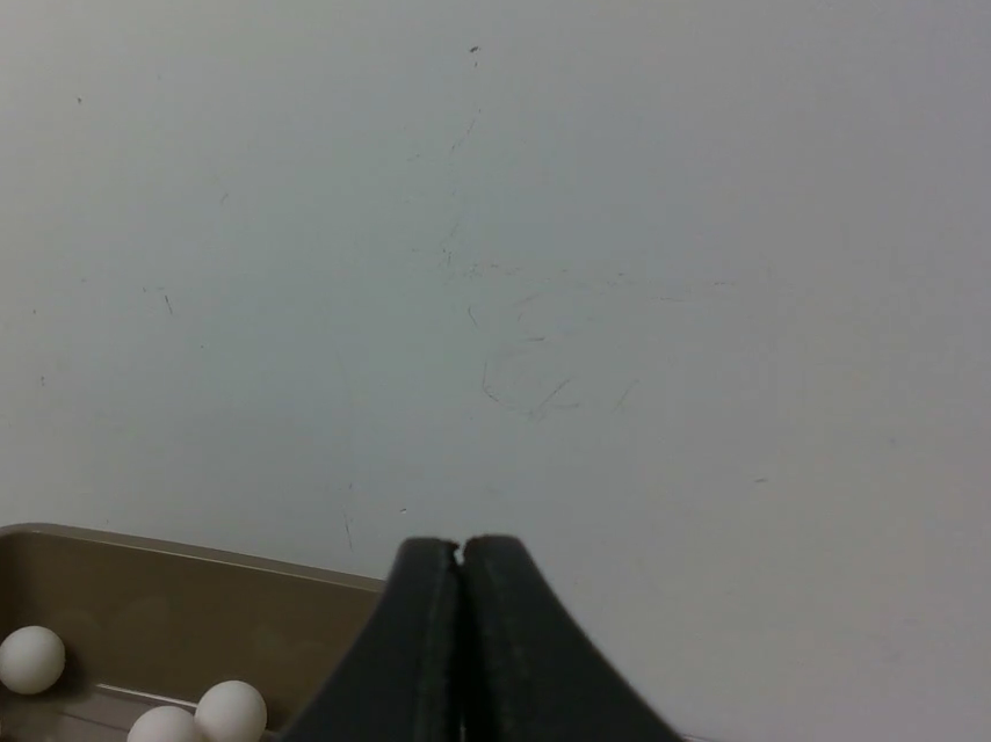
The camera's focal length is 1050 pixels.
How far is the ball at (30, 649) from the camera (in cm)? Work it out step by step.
True span ≈ 3.9 cm
Edge pixels: (30, 626), (30, 693)
Span in the image = 693 - 626 = 67 px
Distance from the camera = focal length × true span / span in the image = 1050 × 3.9 / 67 = 61.1 cm
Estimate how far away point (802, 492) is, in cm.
58.0
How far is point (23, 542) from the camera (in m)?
0.662
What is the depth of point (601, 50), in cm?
55.9
